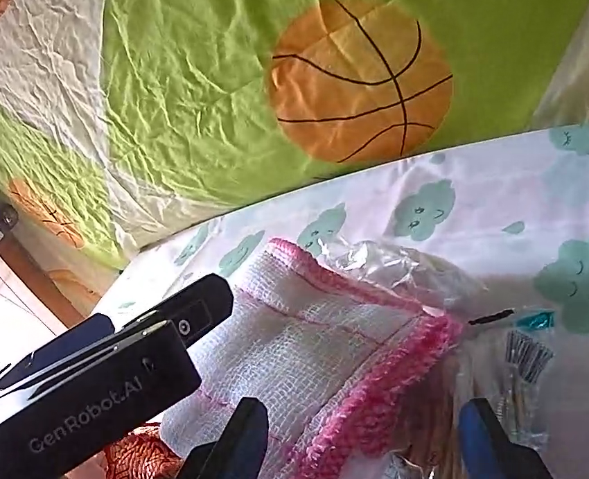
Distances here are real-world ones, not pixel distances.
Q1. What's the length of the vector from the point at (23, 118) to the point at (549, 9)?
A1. 59.3 centimeters

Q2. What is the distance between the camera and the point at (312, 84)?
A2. 31.4 centimeters

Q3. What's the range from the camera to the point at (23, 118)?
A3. 48.1 centimeters

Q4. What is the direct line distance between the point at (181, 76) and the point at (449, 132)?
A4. 23.3 centimeters

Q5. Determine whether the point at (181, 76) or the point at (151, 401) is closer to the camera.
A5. The point at (151, 401)

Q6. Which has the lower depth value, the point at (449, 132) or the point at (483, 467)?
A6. The point at (483, 467)

